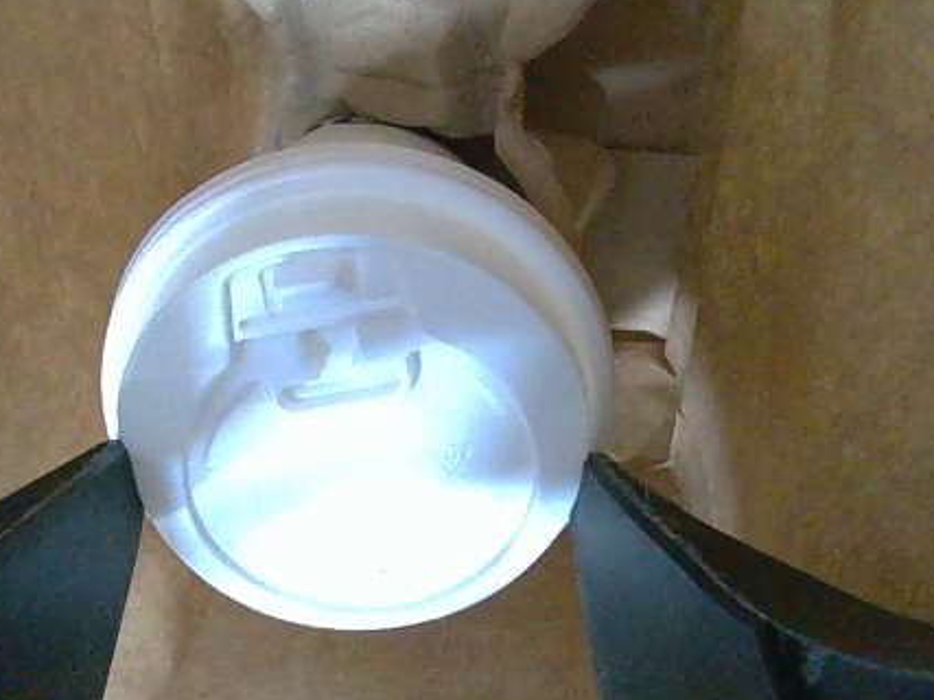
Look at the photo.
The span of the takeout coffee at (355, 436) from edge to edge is 7.8 cm.
